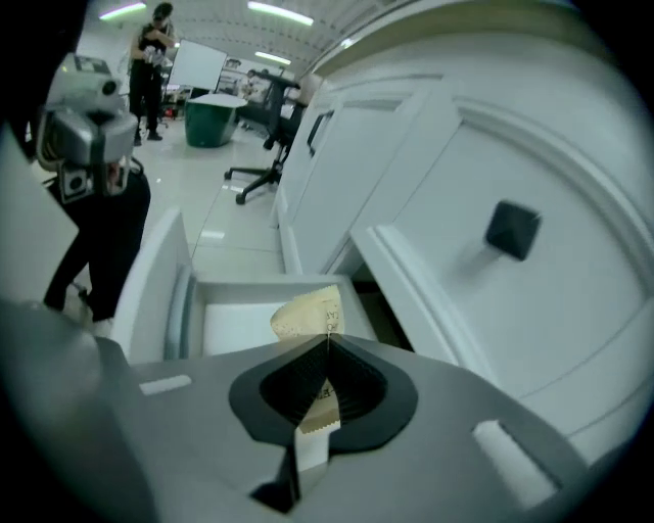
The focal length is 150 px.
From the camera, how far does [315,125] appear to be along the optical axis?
327 mm

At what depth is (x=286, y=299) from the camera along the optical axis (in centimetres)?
23.7

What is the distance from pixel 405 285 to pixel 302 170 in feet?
1.45

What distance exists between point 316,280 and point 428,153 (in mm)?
207

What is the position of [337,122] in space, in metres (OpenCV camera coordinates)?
(0.020, -0.285, 0.256)

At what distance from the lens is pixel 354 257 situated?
9.65 inches

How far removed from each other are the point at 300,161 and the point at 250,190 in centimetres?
57.1

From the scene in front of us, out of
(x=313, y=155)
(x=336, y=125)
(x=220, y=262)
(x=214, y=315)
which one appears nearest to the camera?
(x=214, y=315)

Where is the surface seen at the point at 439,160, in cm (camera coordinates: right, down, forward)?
(9.1, -8.1, 9.6)

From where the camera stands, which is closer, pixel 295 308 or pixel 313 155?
pixel 295 308

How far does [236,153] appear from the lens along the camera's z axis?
1310mm

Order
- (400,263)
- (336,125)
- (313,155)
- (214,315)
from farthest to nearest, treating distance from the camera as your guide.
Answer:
(313,155) → (336,125) → (214,315) → (400,263)

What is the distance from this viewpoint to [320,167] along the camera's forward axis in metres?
0.31

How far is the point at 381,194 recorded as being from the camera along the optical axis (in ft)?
0.51

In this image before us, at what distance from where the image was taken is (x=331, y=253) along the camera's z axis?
247 mm

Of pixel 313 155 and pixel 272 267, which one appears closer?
pixel 313 155

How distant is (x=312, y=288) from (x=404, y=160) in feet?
0.67

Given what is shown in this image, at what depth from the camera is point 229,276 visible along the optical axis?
0.18 metres

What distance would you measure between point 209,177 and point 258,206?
525 mm

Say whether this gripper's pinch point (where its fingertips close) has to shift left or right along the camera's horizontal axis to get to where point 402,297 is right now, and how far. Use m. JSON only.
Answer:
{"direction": "right", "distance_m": 0.073}

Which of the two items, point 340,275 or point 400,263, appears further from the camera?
point 340,275

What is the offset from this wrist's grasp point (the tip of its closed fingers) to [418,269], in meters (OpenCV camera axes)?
(0.082, -0.045, 0.010)

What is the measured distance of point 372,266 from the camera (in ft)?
0.54

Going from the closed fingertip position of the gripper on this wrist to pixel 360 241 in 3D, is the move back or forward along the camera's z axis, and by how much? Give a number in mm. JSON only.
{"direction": "forward", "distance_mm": 79}

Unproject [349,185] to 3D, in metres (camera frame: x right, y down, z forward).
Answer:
(0.032, -0.109, 0.211)

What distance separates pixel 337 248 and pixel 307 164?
0.31 metres

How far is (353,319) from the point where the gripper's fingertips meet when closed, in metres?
0.14
